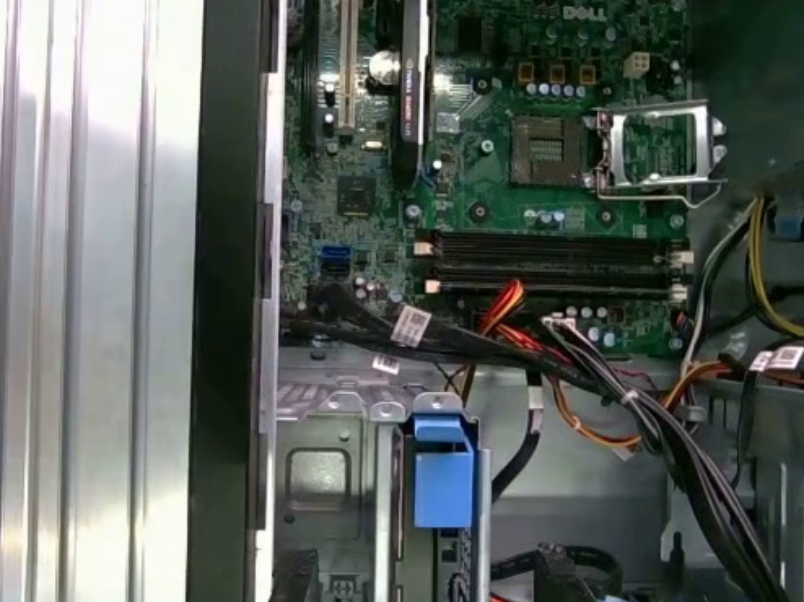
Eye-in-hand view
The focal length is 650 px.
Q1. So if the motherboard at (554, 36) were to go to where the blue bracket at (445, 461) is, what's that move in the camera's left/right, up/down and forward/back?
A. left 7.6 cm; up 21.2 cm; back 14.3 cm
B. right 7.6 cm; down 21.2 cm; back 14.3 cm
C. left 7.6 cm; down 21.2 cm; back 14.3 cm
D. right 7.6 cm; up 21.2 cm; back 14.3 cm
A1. C

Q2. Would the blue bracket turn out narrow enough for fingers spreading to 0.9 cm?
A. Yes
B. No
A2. B

